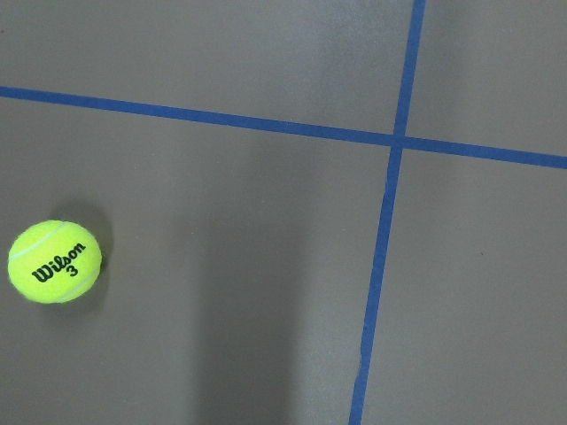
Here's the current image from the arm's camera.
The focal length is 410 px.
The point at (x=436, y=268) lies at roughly 13.6 in from the camera.
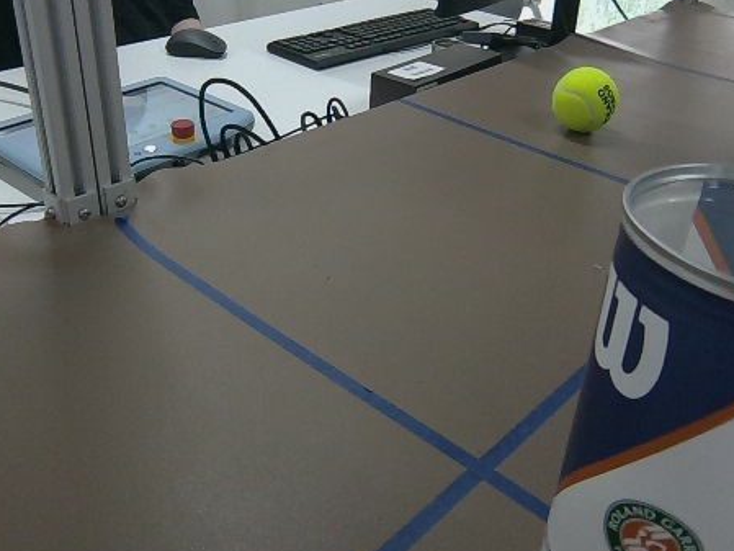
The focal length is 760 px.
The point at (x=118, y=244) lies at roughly 22.7 in from the camera.
